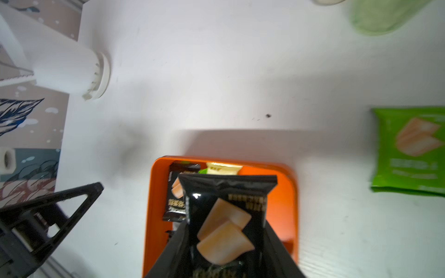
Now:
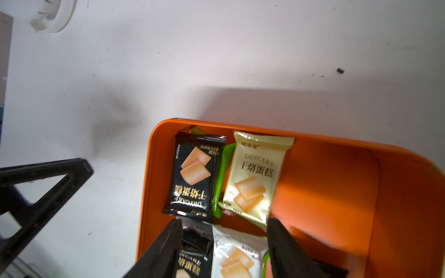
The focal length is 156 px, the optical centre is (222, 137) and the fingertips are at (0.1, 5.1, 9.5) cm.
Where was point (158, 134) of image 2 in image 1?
[156, 166]
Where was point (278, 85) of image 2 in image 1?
[233, 126]
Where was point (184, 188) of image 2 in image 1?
[174, 201]
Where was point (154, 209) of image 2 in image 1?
[156, 218]
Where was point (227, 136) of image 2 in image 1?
[200, 164]
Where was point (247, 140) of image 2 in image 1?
[213, 166]
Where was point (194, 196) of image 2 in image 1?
[180, 206]
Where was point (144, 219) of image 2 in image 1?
[148, 227]
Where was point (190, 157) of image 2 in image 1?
[177, 179]
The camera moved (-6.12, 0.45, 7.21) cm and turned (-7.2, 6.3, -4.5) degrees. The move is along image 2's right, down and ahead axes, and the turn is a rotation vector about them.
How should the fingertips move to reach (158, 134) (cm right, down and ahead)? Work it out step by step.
Same point in image 1: (156, 166)
Lens distortion: small
With the camera's turn undone = (156, 166) rotated by (7.2, -6.3, 4.5) degrees = (134, 141)
Shift in x = 134 - 158 = -24 px
Pixels from centre = 134 - 222 = -88 px
Depth = (focal length · move right - pixels from centre · move ahead) / shift = (156 · (-6.12) - (-88) · 7.21) / (-24) = (-954.72 - (-634.48)) / (-24) = -320.24 / (-24) = 13.3 cm
Right of the camera = (x - centre x) · depth / focal length = (158 - 222) · 13.3 / 156 = -5.5 cm
Down from the camera = (y - centre y) · depth / focal length = (134 - 137) · 13.3 / 156 = -0.3 cm
From the fingertips = (right, down, depth) - fingertips = (-5.5, -0.3, 13.3) - (0.1, 5.1, 9.5) = (-5.6, -5.4, 3.8) cm
If I closed now, would that point be between the fingertips? no
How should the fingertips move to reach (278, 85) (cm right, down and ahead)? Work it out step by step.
Same point in image 1: (233, 126)
Lens distortion: small
With the camera's turn undone = (233, 126) rotated by (7.2, -6.3, 4.5) degrees = (217, 106)
Shift in x = 217 - 278 = -61 px
Pixels from centre = 217 - 222 = -5 px
Depth = (focal length · move right - pixels from centre · move ahead) / shift = (156 · (-6.12) - (-5) · 7.21) / (-61) = (-954.72 - (-36.05)) / (-61) = -918.67 / (-61) = 15.1 cm
Right of the camera ≈ 5.4 cm
Down from the camera ≈ -4.7 cm
From the fingertips = (right, down, depth) - fingertips = (5.4, -4.7, 15.1) - (0.1, 5.1, 9.5) = (5.3, -9.8, 5.6) cm
If I closed now, would that point be between the fingertips? no
